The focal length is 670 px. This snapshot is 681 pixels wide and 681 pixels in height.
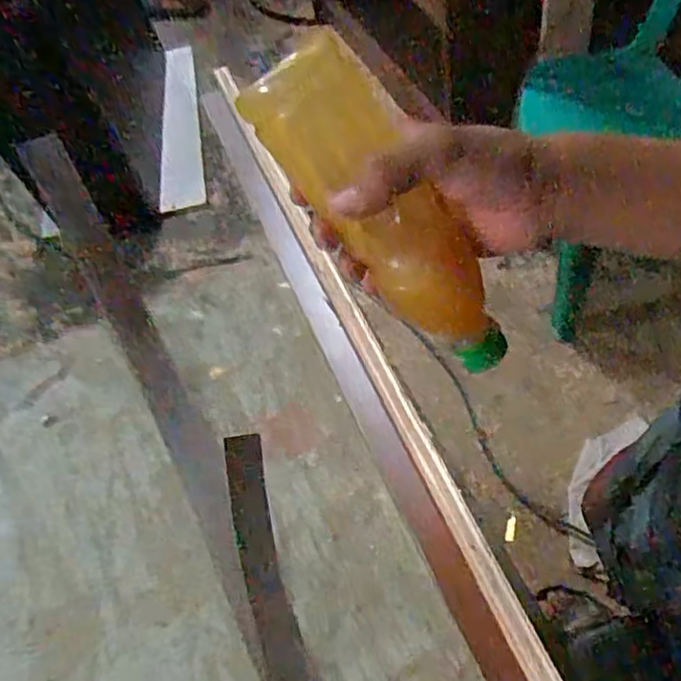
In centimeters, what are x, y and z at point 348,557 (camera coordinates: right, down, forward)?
(0.7, 17.0, 53.2)

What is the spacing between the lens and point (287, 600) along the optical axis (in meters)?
0.527

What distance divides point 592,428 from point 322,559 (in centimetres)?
112.8

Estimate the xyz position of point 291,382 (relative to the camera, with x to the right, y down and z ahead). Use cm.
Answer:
(-4.4, 4.0, 64.5)

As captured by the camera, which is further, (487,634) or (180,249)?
(180,249)

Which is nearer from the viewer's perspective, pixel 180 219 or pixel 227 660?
pixel 227 660

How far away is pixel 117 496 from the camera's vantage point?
2.009 ft

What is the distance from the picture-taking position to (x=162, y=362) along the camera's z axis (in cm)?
67.0

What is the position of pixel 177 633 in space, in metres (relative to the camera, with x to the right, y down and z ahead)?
(-0.122, 0.223, 0.536)

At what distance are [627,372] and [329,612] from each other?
1.200 meters

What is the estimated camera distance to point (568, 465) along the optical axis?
1.472m

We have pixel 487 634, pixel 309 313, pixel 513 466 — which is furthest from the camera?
pixel 513 466

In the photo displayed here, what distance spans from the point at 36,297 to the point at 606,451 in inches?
43.73

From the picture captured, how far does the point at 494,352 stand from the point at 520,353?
118.3cm

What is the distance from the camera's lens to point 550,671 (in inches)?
16.78

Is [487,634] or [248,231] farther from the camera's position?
[248,231]

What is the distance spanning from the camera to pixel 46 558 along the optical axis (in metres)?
0.593

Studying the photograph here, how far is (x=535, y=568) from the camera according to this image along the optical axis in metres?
1.291

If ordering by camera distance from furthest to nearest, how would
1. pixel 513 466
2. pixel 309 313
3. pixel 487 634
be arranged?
pixel 513 466 > pixel 309 313 > pixel 487 634

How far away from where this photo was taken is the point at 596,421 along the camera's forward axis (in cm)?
149.3

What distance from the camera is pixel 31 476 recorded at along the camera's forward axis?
635 mm

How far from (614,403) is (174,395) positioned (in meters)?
1.157

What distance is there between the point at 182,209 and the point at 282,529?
32.8cm
